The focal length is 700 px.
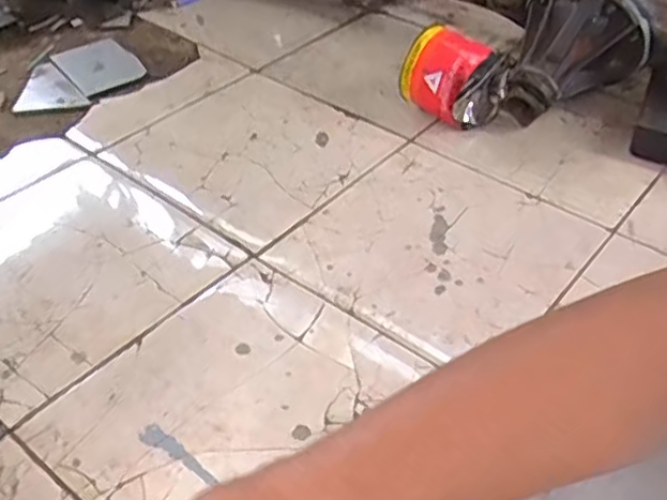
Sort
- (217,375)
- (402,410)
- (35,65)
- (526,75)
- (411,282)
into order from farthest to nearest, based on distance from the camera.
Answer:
(35,65), (526,75), (411,282), (217,375), (402,410)

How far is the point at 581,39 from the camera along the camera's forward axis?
1.254m

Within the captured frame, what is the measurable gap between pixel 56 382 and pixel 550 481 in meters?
0.774

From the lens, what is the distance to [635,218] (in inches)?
44.82

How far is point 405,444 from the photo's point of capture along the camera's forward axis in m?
0.255

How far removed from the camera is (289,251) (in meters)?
1.095

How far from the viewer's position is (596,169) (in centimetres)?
122.0

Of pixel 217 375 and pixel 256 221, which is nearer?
pixel 217 375

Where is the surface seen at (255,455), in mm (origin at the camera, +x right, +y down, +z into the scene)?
(-90, 239, 818)

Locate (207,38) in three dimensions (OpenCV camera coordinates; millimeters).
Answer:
(-268, -453, 1527)

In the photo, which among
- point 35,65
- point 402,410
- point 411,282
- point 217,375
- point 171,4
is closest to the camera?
point 402,410

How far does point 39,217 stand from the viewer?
1.132 m

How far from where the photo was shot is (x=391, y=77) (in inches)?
57.27

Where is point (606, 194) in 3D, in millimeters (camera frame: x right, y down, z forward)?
(465, -95, 1172)

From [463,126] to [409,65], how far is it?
0.489ft

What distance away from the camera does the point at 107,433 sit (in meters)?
0.850

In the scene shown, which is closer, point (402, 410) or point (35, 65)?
point (402, 410)

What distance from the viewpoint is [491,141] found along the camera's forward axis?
1273mm

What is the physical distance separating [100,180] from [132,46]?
0.472 m

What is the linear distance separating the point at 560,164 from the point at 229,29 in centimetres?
84.8

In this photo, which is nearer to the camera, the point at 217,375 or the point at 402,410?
the point at 402,410

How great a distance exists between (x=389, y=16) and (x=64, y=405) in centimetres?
120.1

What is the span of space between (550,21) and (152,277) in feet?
2.715
